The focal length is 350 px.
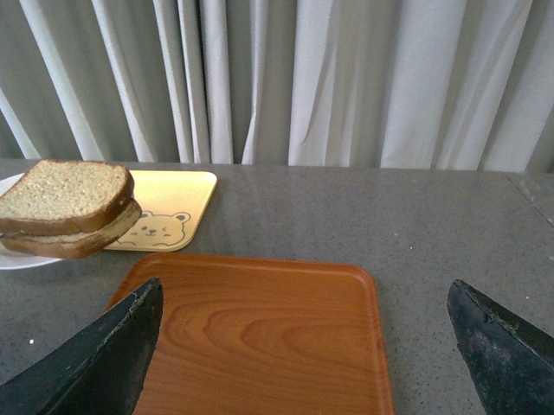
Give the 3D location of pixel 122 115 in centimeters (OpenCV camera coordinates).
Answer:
(-31.4, -19.6, 69.6)

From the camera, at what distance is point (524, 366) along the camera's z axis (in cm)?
7.2

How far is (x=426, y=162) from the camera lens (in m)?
0.65

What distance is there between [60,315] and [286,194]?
0.37m

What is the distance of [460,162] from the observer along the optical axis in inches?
25.29

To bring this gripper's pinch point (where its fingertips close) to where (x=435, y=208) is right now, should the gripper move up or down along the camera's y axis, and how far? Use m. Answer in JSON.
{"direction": "up", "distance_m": 0.027}

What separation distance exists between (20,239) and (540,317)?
58.2 centimetres

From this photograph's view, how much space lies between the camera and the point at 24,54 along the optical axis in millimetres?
647

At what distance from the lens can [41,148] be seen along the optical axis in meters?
0.74

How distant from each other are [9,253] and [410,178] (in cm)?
63.2

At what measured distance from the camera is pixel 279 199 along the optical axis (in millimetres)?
594

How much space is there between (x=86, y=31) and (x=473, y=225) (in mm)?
737

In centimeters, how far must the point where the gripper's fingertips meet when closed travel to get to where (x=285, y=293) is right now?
32.1

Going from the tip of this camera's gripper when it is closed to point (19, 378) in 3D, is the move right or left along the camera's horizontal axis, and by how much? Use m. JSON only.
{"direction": "left", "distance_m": 0.055}

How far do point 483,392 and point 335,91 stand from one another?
0.57 meters

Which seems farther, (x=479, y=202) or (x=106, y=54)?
(x=106, y=54)

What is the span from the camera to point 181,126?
67.0 centimetres

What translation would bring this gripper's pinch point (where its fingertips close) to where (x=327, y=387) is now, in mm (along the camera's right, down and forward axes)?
(39, 140, 216)

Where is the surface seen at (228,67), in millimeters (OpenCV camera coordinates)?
(-86, -258, 611)

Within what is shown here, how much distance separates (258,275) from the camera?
43.9 cm

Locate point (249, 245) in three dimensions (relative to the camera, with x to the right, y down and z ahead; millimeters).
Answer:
(-39, 48, 493)

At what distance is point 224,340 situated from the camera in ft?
1.18

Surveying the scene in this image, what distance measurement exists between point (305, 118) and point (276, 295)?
1.155ft

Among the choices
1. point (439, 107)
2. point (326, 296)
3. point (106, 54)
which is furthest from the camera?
point (106, 54)

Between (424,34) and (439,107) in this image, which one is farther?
(439,107)

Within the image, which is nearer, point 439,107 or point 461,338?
point 461,338

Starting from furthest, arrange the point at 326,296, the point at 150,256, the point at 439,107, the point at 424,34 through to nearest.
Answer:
the point at 439,107 > the point at 424,34 > the point at 150,256 > the point at 326,296
